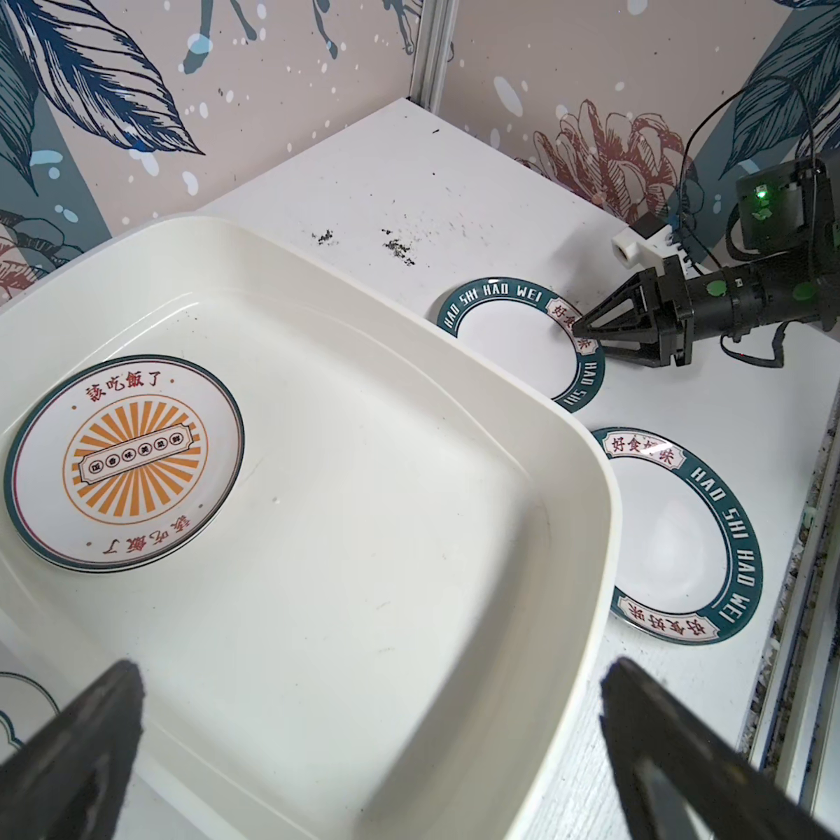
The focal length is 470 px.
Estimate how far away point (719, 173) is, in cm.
61.0
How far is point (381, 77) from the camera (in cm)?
73.0
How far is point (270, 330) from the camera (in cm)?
48.2
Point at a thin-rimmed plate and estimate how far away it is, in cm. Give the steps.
Position in the image: (689, 567)
Edge pixels: (671, 441), (692, 643)
Span in pixels = sqrt((692 - 671)^2 + (643 - 441)^2) = 203 px
Physical span ≈ 16.9 cm
Depth = focal length * physical span / span in pixels = 470 * 16.9 / 203 = 39.1 cm
